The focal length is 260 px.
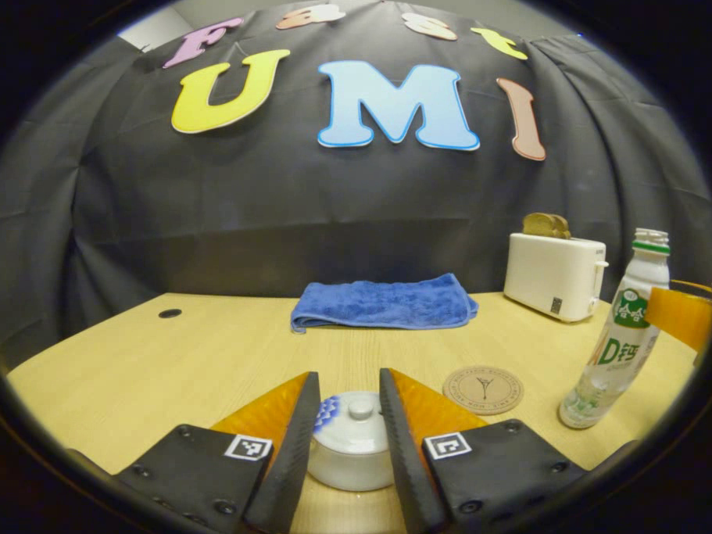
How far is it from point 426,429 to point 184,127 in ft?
2.508

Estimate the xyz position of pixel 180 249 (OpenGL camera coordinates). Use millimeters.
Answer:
(-454, 52, -526)

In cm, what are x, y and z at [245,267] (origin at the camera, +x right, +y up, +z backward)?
(-26.3, -0.3, -54.9)

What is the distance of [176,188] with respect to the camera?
0.479 meters

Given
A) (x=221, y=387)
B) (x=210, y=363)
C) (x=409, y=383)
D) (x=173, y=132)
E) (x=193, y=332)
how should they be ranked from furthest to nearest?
(x=173, y=132) → (x=193, y=332) → (x=210, y=363) → (x=221, y=387) → (x=409, y=383)

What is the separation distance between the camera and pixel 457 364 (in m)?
0.288

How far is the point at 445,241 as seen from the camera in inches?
21.30

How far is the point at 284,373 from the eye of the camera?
27.9 centimetres

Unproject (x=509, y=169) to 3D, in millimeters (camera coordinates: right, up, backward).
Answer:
(393, 277, -492)

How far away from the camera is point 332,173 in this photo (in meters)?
0.508

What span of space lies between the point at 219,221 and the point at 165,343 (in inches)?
13.54

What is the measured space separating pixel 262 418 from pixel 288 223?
496 mm

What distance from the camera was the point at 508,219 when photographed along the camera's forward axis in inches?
20.59

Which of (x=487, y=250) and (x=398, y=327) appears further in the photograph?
(x=487, y=250)

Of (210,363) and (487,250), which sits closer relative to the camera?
(210,363)

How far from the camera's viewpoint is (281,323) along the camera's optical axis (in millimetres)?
436

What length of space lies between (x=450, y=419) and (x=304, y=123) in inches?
24.69

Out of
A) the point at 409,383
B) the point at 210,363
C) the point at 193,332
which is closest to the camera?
the point at 409,383

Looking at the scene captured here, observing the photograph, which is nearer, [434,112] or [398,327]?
[398,327]

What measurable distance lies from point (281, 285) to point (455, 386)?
0.449 m

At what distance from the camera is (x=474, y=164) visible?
494 mm

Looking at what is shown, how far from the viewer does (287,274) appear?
55.6 cm

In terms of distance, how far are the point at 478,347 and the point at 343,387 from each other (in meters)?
0.213
